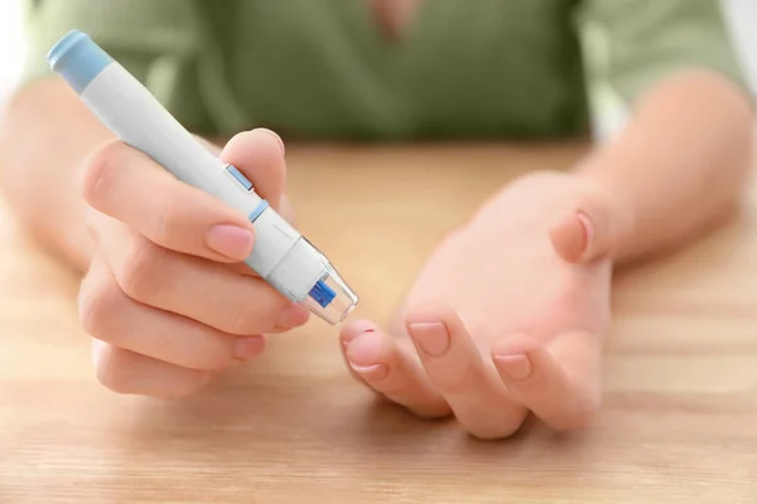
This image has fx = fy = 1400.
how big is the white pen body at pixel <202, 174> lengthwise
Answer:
12.0 cm
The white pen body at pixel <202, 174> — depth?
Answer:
42.4 cm
